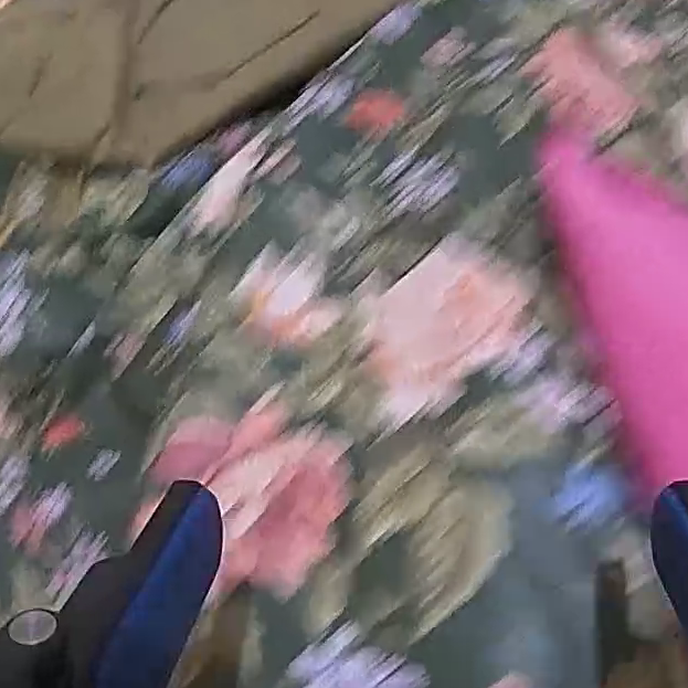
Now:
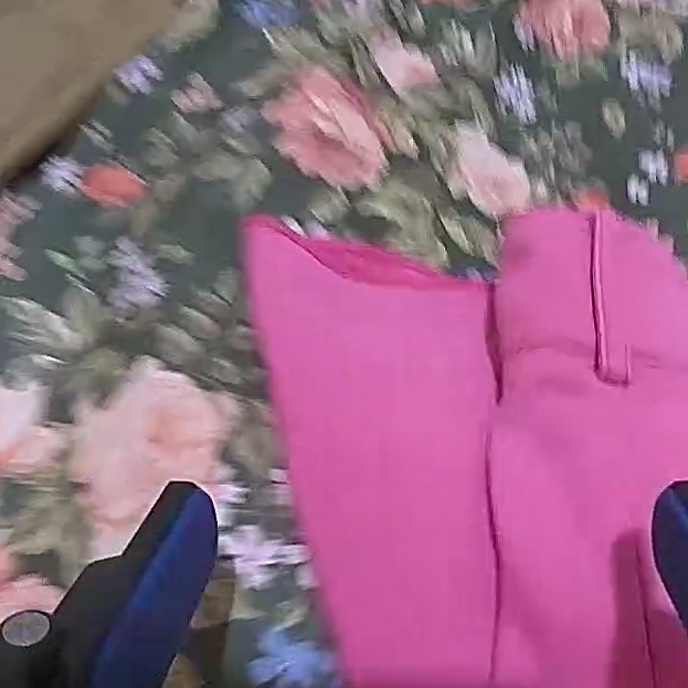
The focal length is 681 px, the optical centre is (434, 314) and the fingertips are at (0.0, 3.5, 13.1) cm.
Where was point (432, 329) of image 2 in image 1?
out of view
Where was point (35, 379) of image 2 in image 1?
[321, 256]
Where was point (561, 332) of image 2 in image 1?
out of view
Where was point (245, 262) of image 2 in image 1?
[536, 171]
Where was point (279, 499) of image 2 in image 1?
[580, 355]
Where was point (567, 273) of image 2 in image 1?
out of view
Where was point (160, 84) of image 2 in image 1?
[411, 33]
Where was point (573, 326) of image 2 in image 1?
out of view
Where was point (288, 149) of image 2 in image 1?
[540, 97]
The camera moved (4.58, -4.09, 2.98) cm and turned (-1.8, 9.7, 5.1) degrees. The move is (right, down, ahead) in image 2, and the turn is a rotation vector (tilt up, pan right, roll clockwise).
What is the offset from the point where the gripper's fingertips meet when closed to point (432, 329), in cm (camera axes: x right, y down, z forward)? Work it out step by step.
In image 1: out of view, so can't triangulate
Estimated depth: about 18.9 cm
Right of the camera = (x - centre x) * depth / focal length = (432 - 434) * 18.9 / 681 = -0.1 cm
Down from the camera = (y - centre y) * depth / focal length = (329 - 314) * 18.9 / 681 = 0.4 cm
From the fingertips = (right, down, depth) - fingertips = (-0.1, 0.4, 18.9) - (0.0, 3.5, 13.1) = (-0.1, -3.1, 5.8) cm
Between the fingers? no
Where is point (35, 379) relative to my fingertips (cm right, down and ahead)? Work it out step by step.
In image 1: (321, 256)
Lens distortion: too large to triangulate
Estimated depth: about 19.1 cm
Right of the camera: about -12.8 cm
Down from the camera: about 2.1 cm
From the fingertips = (right, down, depth) - fingertips = (-12.8, 2.1, 19.1) - (0.0, 3.5, 13.1) = (-12.8, -1.4, 6.0) cm
Between the fingers? no
